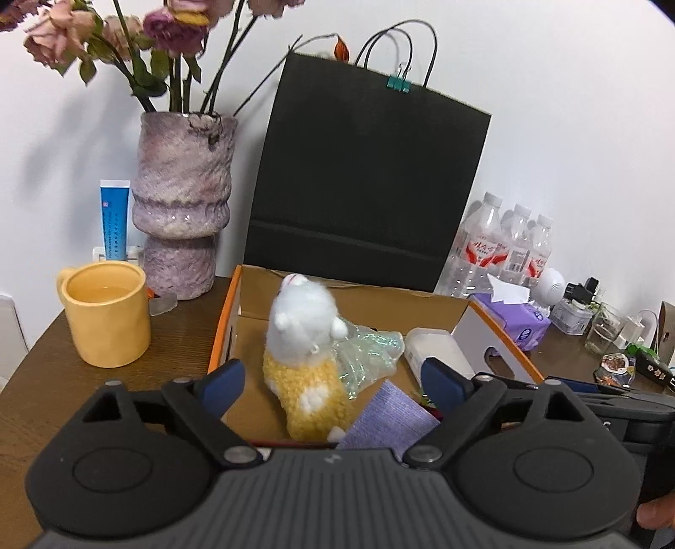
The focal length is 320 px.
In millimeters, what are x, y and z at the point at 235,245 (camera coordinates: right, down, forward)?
(-154, -61, 473)

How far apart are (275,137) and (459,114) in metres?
0.22

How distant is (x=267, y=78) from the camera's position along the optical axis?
0.37m

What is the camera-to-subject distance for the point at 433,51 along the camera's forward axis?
1.220 ft

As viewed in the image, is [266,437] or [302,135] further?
[302,135]

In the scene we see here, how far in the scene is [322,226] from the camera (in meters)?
0.36

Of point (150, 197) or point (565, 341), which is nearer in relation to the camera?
point (150, 197)

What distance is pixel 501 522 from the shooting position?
36 millimetres

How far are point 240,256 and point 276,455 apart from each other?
0.45 meters

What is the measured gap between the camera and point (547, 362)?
46.6 centimetres

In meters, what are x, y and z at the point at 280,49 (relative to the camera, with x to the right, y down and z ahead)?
(-0.076, -0.333, 0.350)

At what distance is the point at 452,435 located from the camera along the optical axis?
66 millimetres

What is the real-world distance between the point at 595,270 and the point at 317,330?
0.82 meters

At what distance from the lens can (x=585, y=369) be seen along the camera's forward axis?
1.543 ft

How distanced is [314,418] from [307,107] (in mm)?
302

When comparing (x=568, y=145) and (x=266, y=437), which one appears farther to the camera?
(x=568, y=145)

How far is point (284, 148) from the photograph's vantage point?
31.9 cm

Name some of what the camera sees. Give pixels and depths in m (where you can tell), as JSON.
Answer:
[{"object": "blue-and-white tube", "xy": [113, 220], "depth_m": 0.339}, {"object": "purple vase", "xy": [182, 220], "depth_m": 0.328}, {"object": "wooden table", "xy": [50, 372]}, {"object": "black paper bag", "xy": [367, 190], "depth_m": 0.350}]
